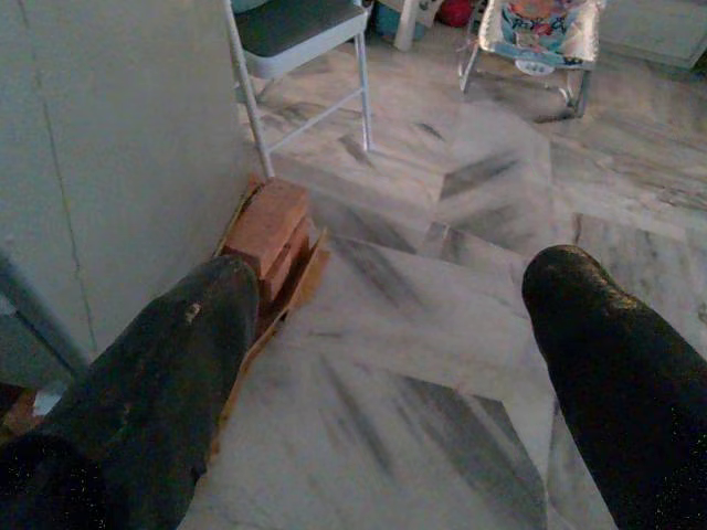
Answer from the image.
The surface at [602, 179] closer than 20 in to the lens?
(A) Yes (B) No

B

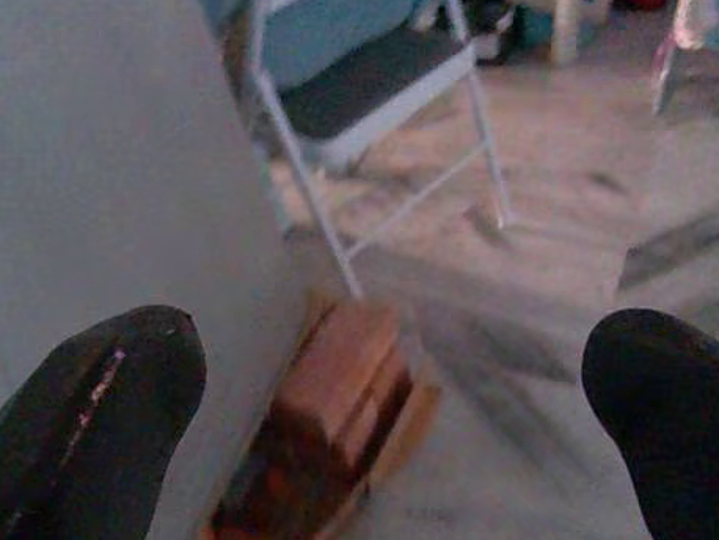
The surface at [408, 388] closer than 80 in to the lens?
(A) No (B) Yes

B

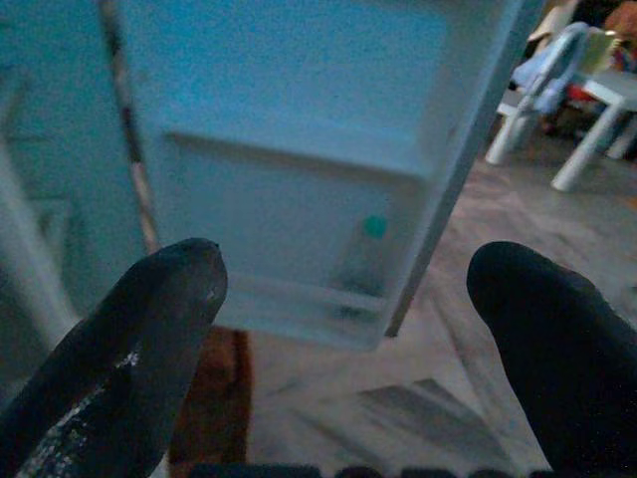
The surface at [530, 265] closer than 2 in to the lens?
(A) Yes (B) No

B

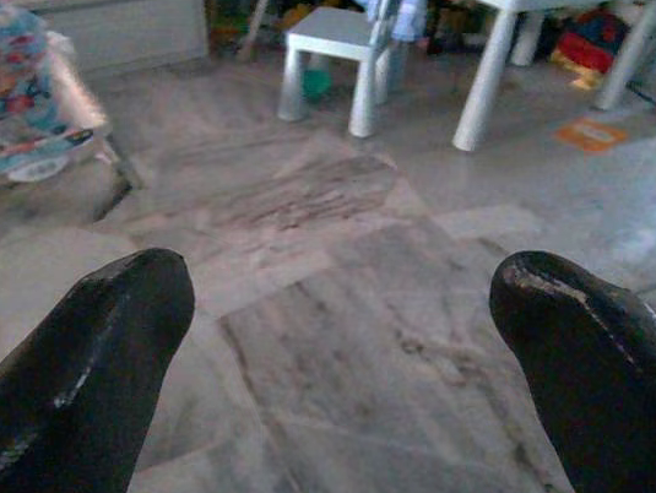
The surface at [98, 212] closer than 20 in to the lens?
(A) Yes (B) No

B

